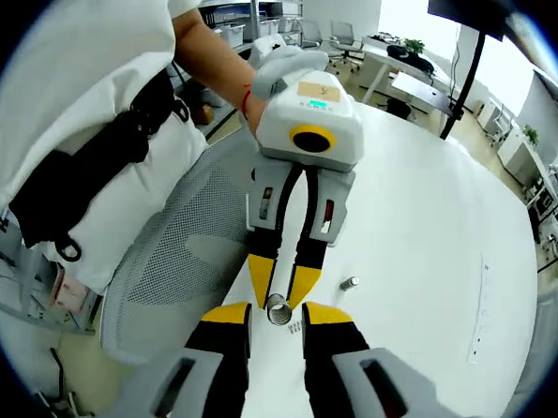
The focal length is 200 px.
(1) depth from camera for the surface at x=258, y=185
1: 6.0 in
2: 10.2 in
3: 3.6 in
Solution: 1
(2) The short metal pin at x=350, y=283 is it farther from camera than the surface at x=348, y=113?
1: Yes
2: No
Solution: 1
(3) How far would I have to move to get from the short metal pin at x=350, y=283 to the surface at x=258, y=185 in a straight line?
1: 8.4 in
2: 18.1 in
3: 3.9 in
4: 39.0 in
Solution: 1
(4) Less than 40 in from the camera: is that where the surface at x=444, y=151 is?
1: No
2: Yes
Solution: 2
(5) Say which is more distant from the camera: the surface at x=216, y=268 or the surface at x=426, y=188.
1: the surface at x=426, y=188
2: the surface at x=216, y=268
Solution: 1
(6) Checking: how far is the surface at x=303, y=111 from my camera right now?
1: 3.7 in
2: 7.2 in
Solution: 1
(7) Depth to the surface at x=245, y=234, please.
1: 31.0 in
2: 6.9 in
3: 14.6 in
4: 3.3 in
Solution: 3
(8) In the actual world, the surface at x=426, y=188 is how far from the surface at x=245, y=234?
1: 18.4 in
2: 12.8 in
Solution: 1
